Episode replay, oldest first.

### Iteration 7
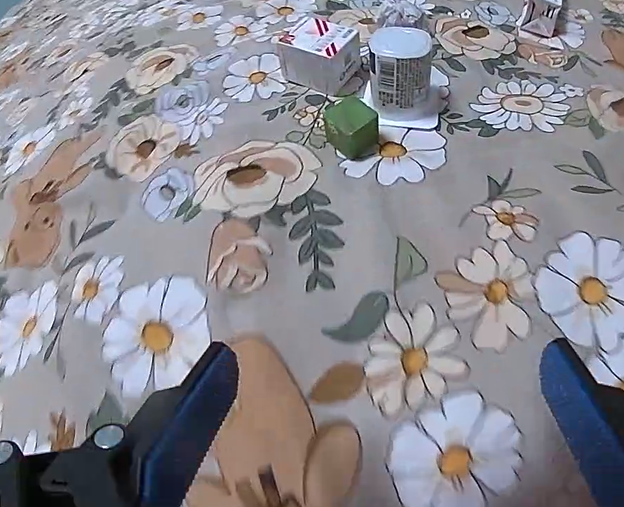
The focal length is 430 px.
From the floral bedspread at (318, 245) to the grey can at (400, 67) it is 0.138 meters.
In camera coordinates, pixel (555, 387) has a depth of 0.097 meters.
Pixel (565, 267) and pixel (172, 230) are 0.252 meters apart.

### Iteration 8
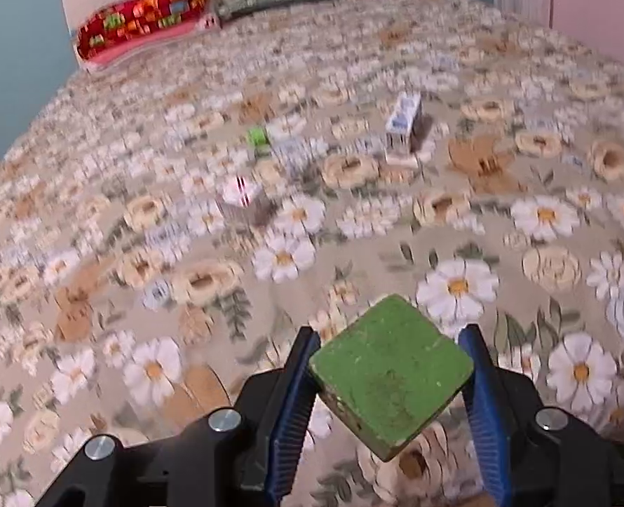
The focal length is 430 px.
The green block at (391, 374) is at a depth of 0.096 meters.
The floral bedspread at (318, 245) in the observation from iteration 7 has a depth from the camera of 0.260 meters.
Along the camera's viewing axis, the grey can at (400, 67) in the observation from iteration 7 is 0.278 meters out.
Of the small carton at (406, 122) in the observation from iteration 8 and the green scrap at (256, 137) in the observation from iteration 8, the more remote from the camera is the green scrap.
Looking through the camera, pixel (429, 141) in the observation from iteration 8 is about 0.637 meters away.
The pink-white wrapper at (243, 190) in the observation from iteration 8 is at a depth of 0.570 meters.
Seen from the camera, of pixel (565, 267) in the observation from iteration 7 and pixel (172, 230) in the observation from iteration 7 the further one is pixel (172, 230) in the observation from iteration 7.
